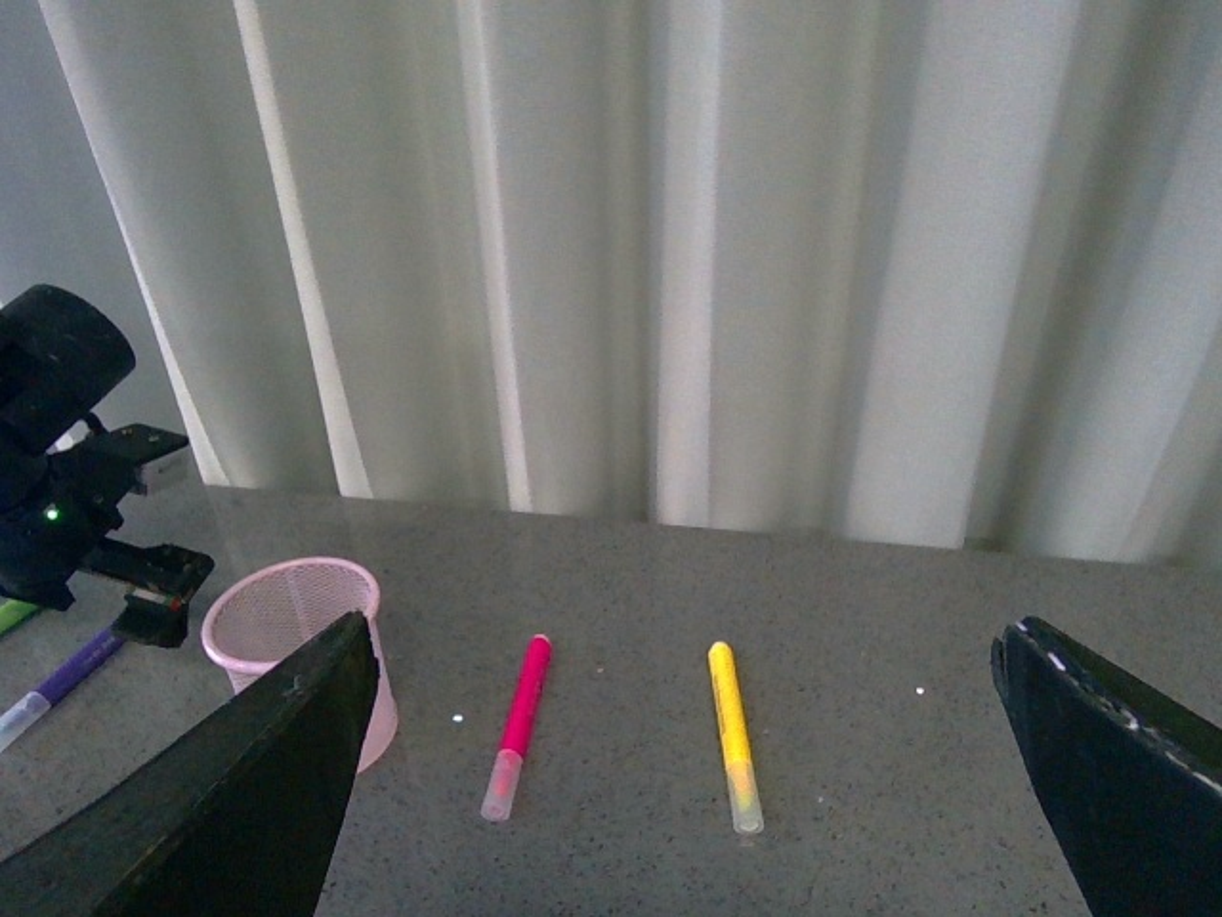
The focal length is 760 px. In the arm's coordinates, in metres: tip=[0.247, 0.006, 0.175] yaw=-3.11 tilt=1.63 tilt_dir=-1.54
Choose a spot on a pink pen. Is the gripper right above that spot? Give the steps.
Pink pen: at (516, 740)
Where the gripper would land: below the picture
Error right in the picture ≈ -0.073 m
Error up in the picture ≈ 0.247 m
Picture right, in the arm's axes = (cos(yaw), sin(yaw)) = (cos(-3.11), sin(-3.11)) = (-1.000, -0.032)
Picture up, in the arm's axes = (-sin(yaw), cos(yaw)) = (0.032, -1.000)
Move = error right × picture right + error up × picture up = -0.073 × (-1.000, -0.032) + 0.247 × (0.032, -1.000) = (0.081, -0.245) m
New position = tip + move = (0.247, 0.006) + (0.081, -0.245) = (0.328, -0.239) m
Length of the move = √(0.081² + (-0.245)²) = 0.258 m
Lined up (within 0.02 m)? 0.258 ≥ 0.02, so no
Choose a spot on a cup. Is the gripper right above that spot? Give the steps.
Cup: at (287, 602)
Where the gripper would land: below the picture
Error right in the picture ≈ -0.206 m
Error up in the picture ≈ 0.282 m
Picture right, in the arm's axes = (cos(yaw), sin(yaw)) = (cos(-3.11), sin(-3.11)) = (-1.000, -0.032)
Picture up, in the arm's axes = (-sin(yaw), cos(yaw)) = (0.032, -1.000)
Move = error right × picture right + error up × picture up = -0.206 × (-1.000, -0.032) + 0.282 × (0.032, -1.000) = (0.215, -0.275) m
New position = tip + move = (0.247, 0.006) + (0.215, -0.275) = (0.462, -0.269) m
Length of the move = √(0.215² + (-0.275)²) = 0.349 m
Lined up (within 0.02 m)? 0.349 ≥ 0.02, so no
